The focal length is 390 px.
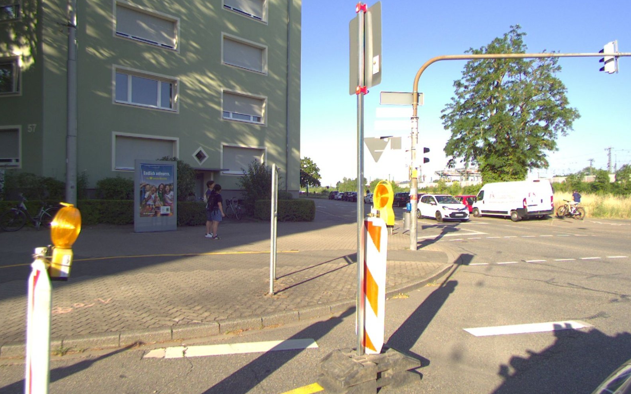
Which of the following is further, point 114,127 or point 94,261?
point 114,127

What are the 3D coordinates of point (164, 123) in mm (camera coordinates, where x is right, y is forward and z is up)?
(-7361, 18721, 3412)

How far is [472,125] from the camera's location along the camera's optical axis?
35267 millimetres

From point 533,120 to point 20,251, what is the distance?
135ft

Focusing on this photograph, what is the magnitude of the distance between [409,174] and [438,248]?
218 centimetres

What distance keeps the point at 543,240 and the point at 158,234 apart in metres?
12.1

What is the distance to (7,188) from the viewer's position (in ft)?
41.7

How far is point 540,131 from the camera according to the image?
3508 cm

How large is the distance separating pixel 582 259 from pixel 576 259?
0.11 m

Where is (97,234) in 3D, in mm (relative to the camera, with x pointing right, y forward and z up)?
(-6677, 11746, -1102)

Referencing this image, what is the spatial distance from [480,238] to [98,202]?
13416 millimetres

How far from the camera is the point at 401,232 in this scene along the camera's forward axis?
1587 cm

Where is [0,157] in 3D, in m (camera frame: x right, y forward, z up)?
(-13.38, 16.01, 1.60)

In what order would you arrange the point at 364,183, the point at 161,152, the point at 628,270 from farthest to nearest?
the point at 161,152
the point at 628,270
the point at 364,183

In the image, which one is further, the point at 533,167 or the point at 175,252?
the point at 533,167

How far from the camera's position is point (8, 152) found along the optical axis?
1595 centimetres

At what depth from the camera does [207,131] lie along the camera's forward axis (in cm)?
2032

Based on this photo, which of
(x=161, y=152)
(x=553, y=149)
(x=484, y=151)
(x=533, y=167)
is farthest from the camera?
(x=484, y=151)

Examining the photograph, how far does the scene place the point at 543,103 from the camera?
38.2 meters

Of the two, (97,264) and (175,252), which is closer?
(97,264)

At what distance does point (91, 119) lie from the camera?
1641 centimetres

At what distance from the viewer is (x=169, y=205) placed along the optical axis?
43.7ft

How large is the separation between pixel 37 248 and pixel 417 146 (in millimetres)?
9961
